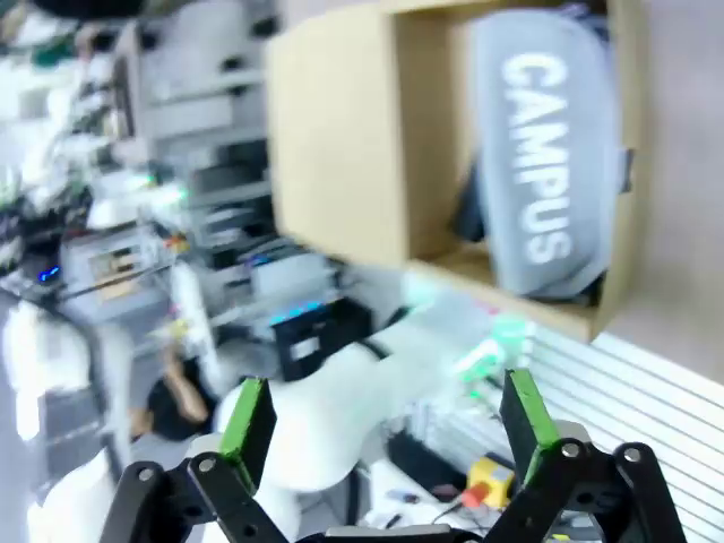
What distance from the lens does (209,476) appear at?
9.5cm

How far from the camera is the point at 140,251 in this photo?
239.2 cm

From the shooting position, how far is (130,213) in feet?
5.330

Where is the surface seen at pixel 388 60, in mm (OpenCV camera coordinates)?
(22, -177, 302)

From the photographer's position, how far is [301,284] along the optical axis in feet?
7.120

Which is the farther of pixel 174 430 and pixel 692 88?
pixel 174 430

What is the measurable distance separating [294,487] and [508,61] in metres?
0.440

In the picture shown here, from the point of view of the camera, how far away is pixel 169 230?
187.7 centimetres

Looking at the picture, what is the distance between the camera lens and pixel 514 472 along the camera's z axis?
0.628m

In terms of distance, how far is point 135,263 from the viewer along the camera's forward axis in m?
2.351

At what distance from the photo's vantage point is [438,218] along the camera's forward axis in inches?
15.16

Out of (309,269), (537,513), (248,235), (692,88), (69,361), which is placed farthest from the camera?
(309,269)

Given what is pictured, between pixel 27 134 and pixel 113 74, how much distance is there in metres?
3.094

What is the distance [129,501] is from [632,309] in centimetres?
35.6

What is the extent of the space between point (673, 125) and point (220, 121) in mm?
2984

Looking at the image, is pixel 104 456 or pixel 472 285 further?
pixel 104 456

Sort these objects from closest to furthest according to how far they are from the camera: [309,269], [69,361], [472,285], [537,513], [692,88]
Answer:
[537,513] < [692,88] < [472,285] < [69,361] < [309,269]

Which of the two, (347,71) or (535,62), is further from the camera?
(347,71)

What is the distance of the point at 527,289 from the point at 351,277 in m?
1.862

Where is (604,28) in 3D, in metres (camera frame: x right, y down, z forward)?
(0.156, -0.161, 0.197)

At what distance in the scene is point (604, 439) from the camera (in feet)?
1.607

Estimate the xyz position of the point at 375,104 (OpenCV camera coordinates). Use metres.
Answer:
(0.011, -0.149, 0.329)

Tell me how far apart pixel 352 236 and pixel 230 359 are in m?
1.993
